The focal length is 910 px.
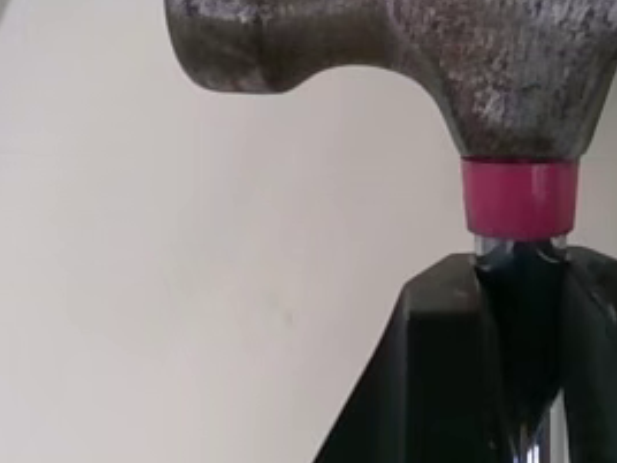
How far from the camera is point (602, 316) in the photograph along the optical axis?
7.6cm

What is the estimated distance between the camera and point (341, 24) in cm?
9.4

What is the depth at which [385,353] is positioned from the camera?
0.079 meters

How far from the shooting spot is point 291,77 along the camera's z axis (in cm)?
10.1

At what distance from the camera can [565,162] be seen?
9.0 cm

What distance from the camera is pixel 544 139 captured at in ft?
0.290

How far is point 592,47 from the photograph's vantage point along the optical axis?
8.4 cm

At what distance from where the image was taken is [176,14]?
100 mm

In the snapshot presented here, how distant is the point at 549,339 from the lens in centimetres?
9.2

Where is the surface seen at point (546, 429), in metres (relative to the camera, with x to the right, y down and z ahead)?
(0.025, 0.021, 0.094)

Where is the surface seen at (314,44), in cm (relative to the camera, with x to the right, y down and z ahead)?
(0.1, -2.0, 9.6)

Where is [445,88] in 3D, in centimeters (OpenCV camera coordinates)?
(1.4, -1.5, 9.1)
